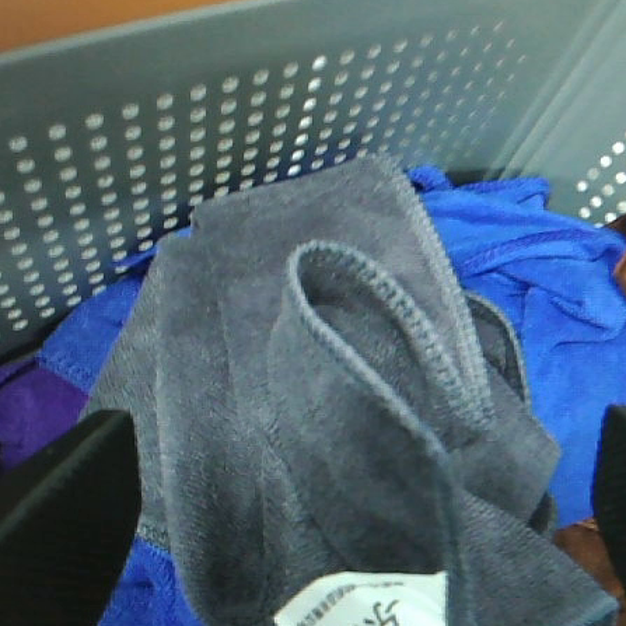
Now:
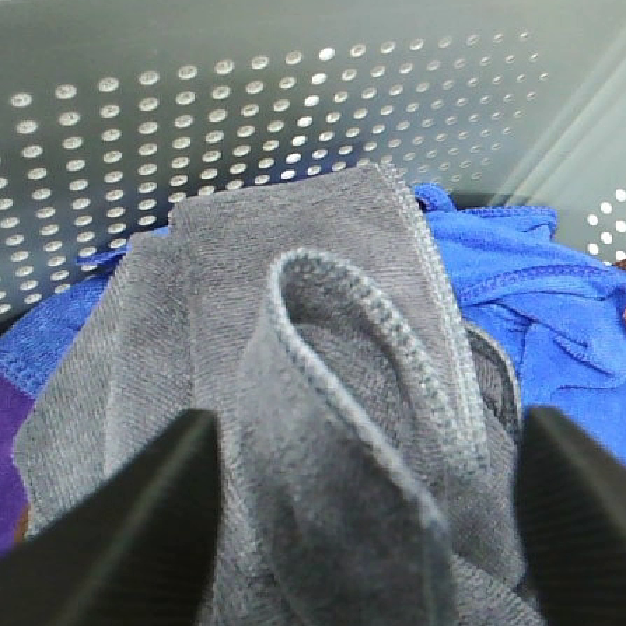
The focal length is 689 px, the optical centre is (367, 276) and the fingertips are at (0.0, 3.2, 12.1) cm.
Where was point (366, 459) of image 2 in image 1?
[381, 410]
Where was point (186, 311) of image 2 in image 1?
[216, 302]
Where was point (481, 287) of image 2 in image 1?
[480, 258]
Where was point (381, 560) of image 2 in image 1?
[401, 492]
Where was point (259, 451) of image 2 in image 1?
[293, 415]
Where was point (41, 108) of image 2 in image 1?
[73, 136]
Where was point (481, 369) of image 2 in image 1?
[483, 332]
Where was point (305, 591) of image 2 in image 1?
[342, 527]
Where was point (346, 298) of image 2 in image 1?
[356, 281]
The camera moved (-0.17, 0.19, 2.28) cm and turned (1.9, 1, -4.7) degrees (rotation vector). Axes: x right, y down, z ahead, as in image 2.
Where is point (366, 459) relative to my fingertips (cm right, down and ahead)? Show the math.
In image 1: (381, 410)
Lens distortion: small
With the camera's turn undone = (381, 410) rotated by (-1.9, -1, 4.7) degrees = (357, 434)
Disparity in y = 434 - 459 = -25 px
Pixels from centre = 434 - 276 = 158 px
Depth = (focal length * move down - pixels from centre * move ahead) / disparity = (689 * 0.19 - 158 * 2.28) / (-25) = (130.91 - 360.24) / (-25) = -229.33 / (-25) = 9.2 cm
Right of the camera = (x - centre x) * depth / focal length = (366 - 367) * 9.2 / 689 = 0.0 cm
Down from the camera = (y - centre y) * depth / focal length = (459 - 276) * 9.2 / 689 = 2.4 cm
From the fingertips = (right, down, depth) - fingertips = (0.0, 2.4, 9.2) - (0.0, 3.2, 12.1) = (0.0, -0.8, -2.9) cm
If I closed now, would that point be between the fingertips? maybe
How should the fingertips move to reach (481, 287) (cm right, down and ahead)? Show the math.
In image 1: (480, 258)
Lens distortion: small
With the camera's turn undone = (480, 258) rotated by (-1.9, -1, 4.7) degrees = (468, 290)
Disparity in x = 468 - 481 = -13 px
Pixels from centre = 468 - 367 = 101 px
Depth = (focal length * move right - pixels from centre * move ahead) / disparity = (689 * (-0.17) - 101 * 2.28) / (-13) = (-117.13 - 230.28) / (-13) = -347.41 / (-13) = 26.7 cm
Right of the camera = (x - centre x) * depth / focal length = (481 - 367) * 26.7 / 689 = 4.4 cm
Down from the camera = (y - centre y) * depth / focal length = (287 - 276) * 26.7 / 689 = 0.4 cm
From the fingertips = (right, down, depth) - fingertips = (4.4, 0.4, 26.7) - (0.0, 3.2, 12.1) = (4.4, -2.8, 14.6) cm
If I closed now, would that point be between the fingertips? no
